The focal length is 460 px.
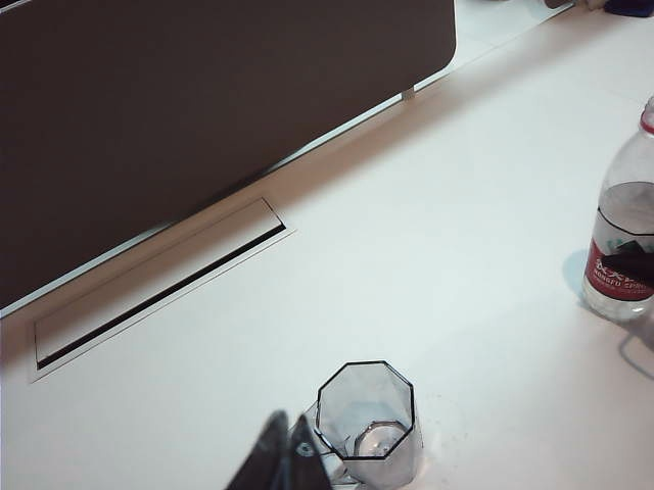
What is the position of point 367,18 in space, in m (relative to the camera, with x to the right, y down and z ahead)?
(0.047, -0.340, 0.696)

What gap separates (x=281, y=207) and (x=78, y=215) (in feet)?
0.940

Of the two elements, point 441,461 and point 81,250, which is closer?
point 441,461

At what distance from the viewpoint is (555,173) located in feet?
2.051

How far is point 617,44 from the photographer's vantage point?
2.601 feet

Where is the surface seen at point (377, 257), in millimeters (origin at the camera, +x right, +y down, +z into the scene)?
(55, 15, 602)

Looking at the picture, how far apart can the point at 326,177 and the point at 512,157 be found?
0.918ft

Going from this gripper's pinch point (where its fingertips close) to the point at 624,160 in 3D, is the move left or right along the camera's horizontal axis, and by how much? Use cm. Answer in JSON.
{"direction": "right", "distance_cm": 22.9}

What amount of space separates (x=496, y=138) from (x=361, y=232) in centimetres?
26.1

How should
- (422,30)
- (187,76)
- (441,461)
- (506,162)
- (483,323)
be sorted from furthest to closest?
1. (422,30)
2. (506,162)
3. (187,76)
4. (483,323)
5. (441,461)

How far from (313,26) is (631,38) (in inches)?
21.87

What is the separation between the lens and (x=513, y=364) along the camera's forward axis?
46.2 centimetres

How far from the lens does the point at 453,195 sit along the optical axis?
0.644 metres

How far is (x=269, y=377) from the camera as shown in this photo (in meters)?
0.523

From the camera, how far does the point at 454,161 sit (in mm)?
691

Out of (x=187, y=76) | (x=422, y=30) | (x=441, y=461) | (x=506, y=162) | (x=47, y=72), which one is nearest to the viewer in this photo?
(x=441, y=461)

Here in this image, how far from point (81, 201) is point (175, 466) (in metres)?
0.384

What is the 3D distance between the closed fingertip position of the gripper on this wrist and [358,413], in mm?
371

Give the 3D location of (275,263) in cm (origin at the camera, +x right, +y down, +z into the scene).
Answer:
(-8.4, 2.4, 64.1)

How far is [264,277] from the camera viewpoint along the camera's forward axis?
0.630m

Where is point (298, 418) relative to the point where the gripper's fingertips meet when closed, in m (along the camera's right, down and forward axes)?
(-0.029, 0.140, 0.387)

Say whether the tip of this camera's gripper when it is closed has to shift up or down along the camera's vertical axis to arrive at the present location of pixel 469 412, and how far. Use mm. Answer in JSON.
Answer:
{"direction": "down", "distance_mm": 120}

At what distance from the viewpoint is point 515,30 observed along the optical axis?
35.86 inches

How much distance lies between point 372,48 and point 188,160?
333 mm

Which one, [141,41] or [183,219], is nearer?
[141,41]

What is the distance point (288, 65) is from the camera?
677 millimetres

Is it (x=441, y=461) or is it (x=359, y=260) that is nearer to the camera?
(x=441, y=461)
